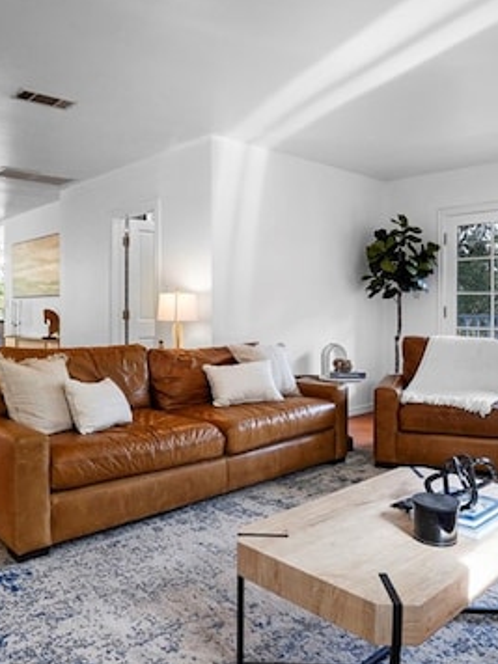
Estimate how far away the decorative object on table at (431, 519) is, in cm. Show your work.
Opposite edges: (434, 492), (434, 546)
True size ~ 16.0 cm
Size in pixels = 546 - 492 = 54 px
Focal length ~ 570 px
Distance = focal length * true size / size in pixels = 570 * 16.0 / 54 = 168.9 cm
